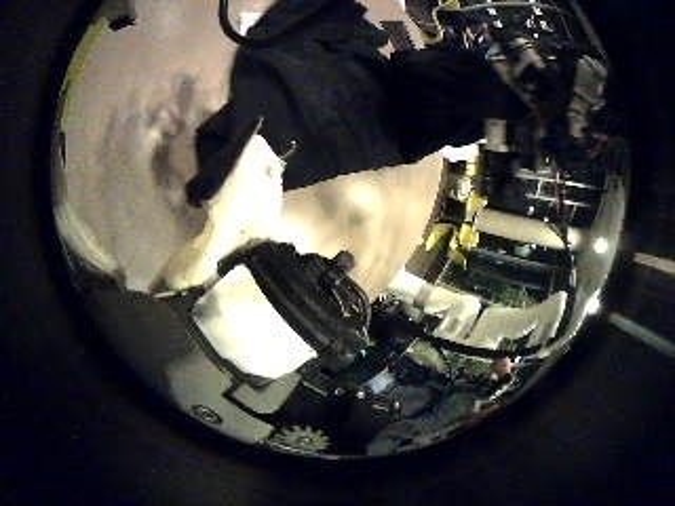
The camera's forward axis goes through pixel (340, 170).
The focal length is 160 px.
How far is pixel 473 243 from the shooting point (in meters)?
2.523

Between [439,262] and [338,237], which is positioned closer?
[338,237]

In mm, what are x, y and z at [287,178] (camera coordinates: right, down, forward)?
(-58, 8, 173)

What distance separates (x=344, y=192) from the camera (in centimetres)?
24.6

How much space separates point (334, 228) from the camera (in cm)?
24.0

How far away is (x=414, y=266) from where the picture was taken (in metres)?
2.271

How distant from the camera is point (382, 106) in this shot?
0.815ft

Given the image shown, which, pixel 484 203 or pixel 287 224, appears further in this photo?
pixel 484 203

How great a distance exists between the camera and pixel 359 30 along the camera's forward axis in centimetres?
20.9

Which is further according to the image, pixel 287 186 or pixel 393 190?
pixel 393 190

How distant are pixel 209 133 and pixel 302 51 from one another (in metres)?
0.142

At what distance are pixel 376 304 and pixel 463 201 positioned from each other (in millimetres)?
3131

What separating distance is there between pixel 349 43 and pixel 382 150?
0.180 meters

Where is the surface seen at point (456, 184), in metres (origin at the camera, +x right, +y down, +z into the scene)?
(2.627, 0.311, 3.089)

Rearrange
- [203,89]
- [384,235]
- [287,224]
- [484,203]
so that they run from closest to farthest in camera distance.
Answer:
[203,89] < [287,224] < [384,235] < [484,203]

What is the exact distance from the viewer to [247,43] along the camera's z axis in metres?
0.131

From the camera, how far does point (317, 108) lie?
18.3cm

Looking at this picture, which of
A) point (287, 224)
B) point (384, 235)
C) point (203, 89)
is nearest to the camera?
point (203, 89)

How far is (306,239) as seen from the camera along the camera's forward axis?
211 millimetres

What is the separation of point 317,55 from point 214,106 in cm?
13.8

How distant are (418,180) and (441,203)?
2.824 meters

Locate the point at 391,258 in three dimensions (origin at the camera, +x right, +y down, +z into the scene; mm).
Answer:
(129, 220, 359)

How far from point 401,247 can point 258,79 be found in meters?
0.461
